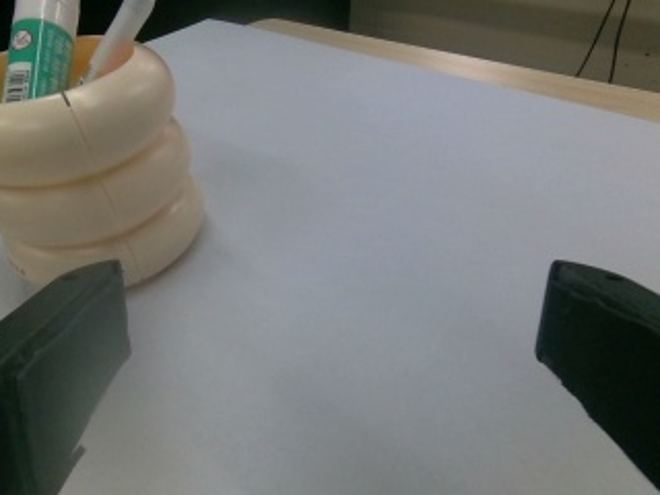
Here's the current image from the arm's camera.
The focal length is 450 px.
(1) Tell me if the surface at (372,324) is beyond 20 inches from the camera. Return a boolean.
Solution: False
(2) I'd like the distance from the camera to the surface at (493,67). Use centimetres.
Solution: 45.4 centimetres.
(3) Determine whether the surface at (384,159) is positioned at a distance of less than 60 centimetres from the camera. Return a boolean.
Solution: True
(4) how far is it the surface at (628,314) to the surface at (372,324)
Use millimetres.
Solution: 128 millimetres.
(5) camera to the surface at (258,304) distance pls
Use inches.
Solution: 8.2 inches.
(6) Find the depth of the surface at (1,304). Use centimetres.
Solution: 21.1 centimetres.
